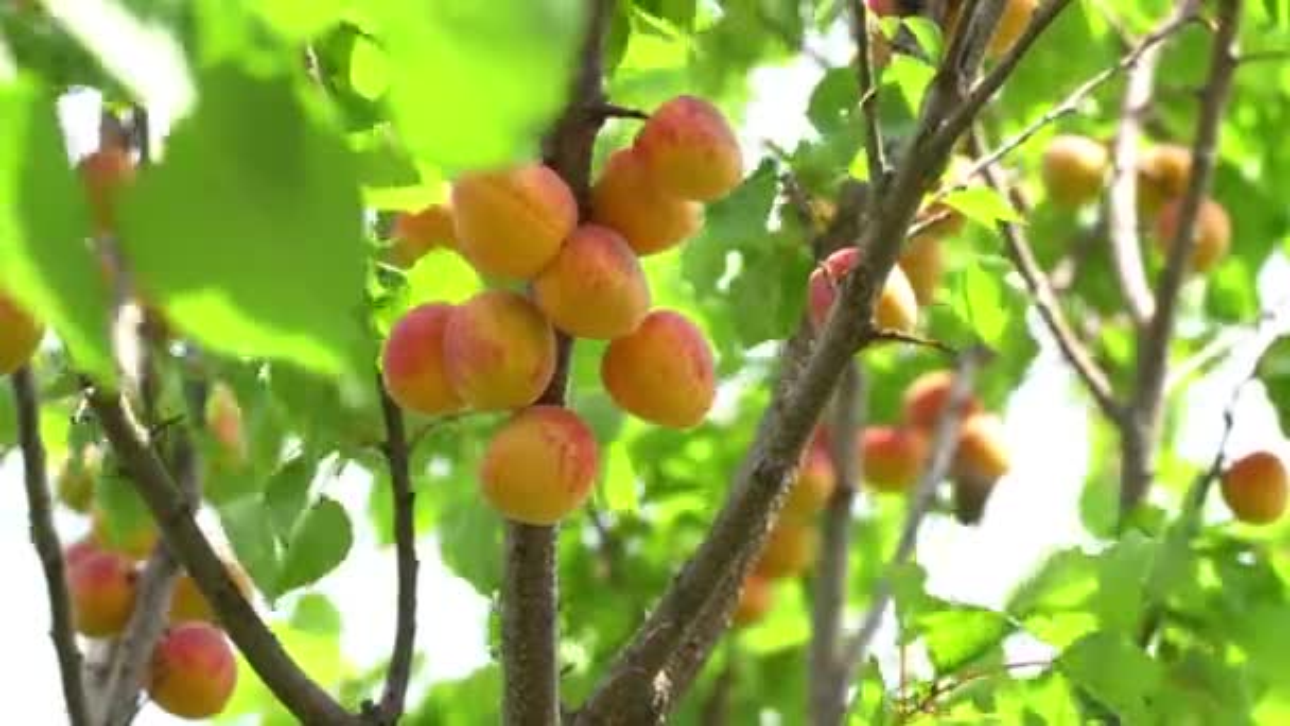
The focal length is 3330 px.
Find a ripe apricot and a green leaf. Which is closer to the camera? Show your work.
Ripe apricot: at (512, 219), depth ≈ 108.7 cm
Green leaf: at (255, 230), depth ≈ 68.2 cm
Comparison: 68.2 < 108.7
Closer to the camera: green leaf
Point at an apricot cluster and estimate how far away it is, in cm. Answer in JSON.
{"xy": [565, 304], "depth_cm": 112.6}
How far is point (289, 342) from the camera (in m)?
0.695
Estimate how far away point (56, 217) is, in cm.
71.9
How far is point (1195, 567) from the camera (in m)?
1.479
